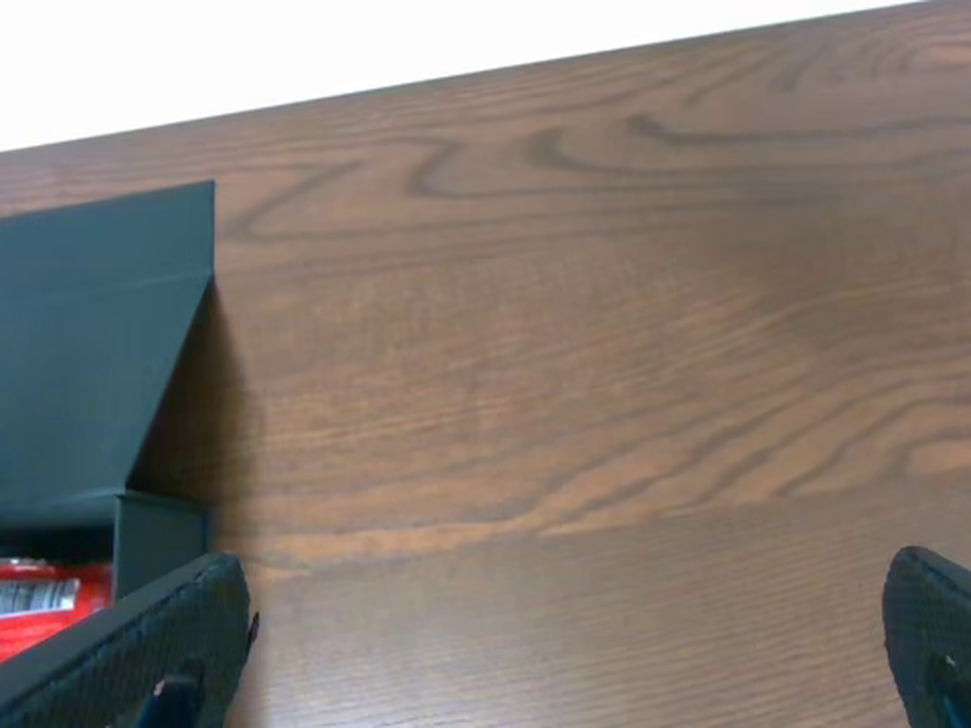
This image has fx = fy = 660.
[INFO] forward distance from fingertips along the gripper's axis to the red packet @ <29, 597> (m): 0.194
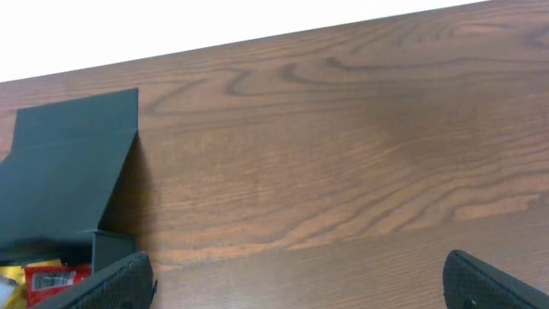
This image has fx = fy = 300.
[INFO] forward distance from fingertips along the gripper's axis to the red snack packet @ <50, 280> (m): 0.191
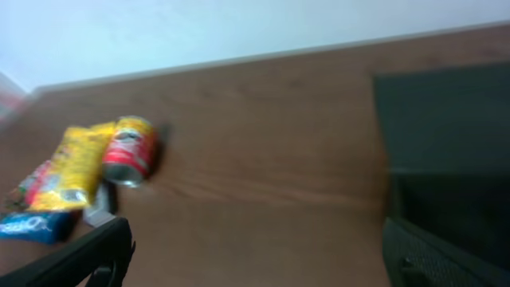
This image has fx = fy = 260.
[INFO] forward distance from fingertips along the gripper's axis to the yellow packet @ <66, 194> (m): 0.262
